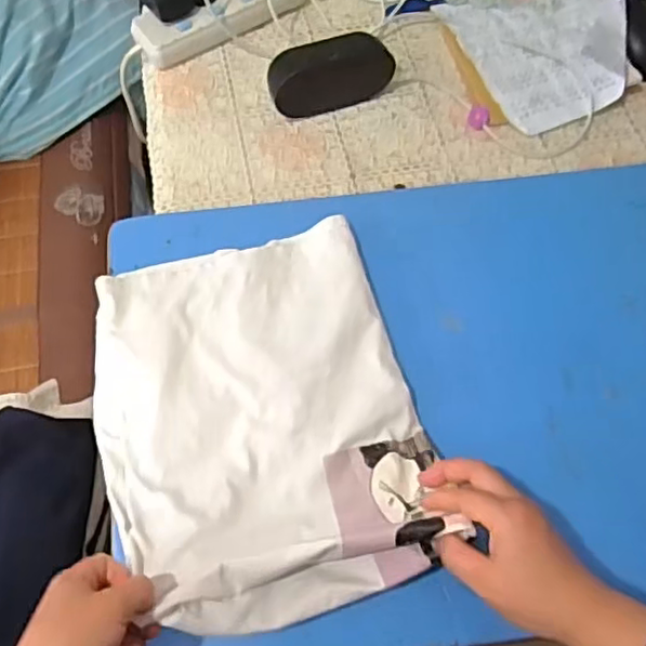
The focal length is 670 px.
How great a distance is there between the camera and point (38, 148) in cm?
106.0

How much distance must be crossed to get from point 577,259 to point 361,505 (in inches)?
12.61

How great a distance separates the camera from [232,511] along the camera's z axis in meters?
0.527

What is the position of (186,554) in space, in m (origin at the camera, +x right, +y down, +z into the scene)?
(-0.099, 0.164, 0.494)

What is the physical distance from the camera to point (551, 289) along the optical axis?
0.650 m

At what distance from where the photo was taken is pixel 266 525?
0.520m

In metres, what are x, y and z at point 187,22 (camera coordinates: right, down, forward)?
(-0.155, -0.345, 0.728)

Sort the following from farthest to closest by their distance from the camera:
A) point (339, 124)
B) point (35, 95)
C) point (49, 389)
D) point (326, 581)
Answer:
point (35, 95)
point (49, 389)
point (339, 124)
point (326, 581)

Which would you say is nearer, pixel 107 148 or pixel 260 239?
pixel 260 239

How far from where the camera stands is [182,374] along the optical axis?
0.566 metres

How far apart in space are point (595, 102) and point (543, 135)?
0.070 meters

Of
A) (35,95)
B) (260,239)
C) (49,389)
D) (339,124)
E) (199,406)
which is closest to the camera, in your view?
(199,406)

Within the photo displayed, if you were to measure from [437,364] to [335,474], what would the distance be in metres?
0.147

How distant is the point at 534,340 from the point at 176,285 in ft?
1.077

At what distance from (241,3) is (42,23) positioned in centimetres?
46.1

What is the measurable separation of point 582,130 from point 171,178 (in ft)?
1.495

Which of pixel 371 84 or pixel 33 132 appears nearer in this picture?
pixel 371 84

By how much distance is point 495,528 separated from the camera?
0.457 metres

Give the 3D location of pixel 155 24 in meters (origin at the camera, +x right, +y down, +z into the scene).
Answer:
(-0.192, -0.341, 0.722)

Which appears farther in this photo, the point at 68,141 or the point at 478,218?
the point at 68,141

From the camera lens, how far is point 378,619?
0.541m

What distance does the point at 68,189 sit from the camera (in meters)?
1.040

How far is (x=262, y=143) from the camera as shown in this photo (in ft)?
2.339
